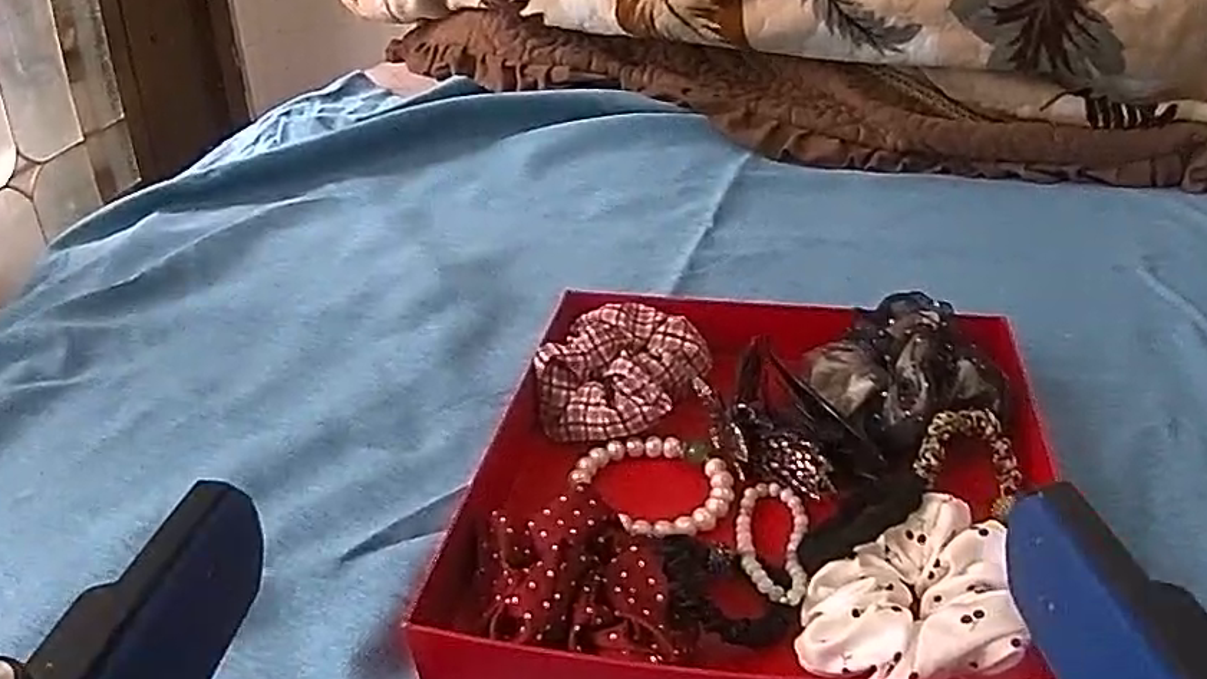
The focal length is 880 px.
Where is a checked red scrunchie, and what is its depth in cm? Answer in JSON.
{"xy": [625, 372], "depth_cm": 40.2}
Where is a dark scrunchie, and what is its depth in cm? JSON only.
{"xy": [896, 372], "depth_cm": 38.3}
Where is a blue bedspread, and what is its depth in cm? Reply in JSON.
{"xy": [503, 276], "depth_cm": 56.7}
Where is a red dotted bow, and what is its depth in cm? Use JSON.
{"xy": [573, 572], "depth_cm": 29.3}
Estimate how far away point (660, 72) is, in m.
0.801
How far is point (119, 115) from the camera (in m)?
1.028
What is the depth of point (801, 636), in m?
0.279
